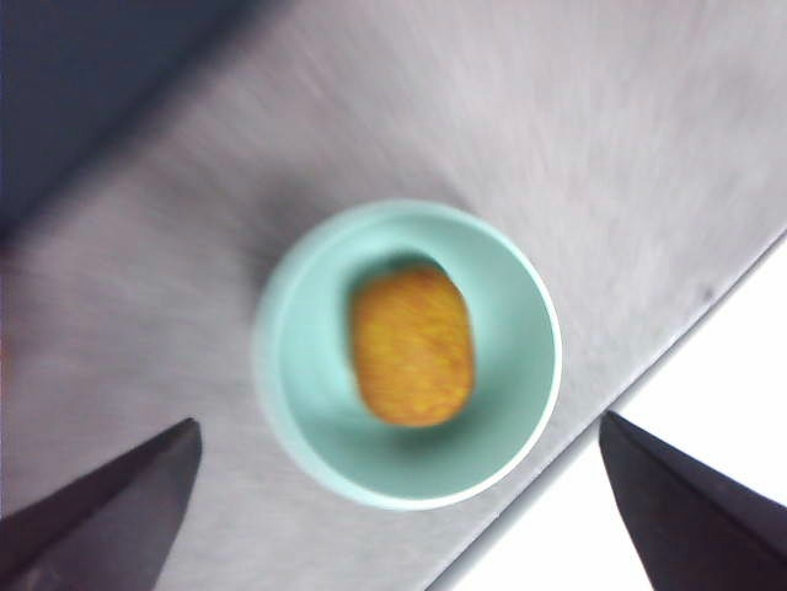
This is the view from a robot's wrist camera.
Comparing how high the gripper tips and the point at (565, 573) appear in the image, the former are higher.
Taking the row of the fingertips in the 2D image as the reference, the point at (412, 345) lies above it.
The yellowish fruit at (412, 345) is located 11 cm from the end effector's fingertips.
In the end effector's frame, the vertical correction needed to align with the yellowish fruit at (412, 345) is 3 cm down.
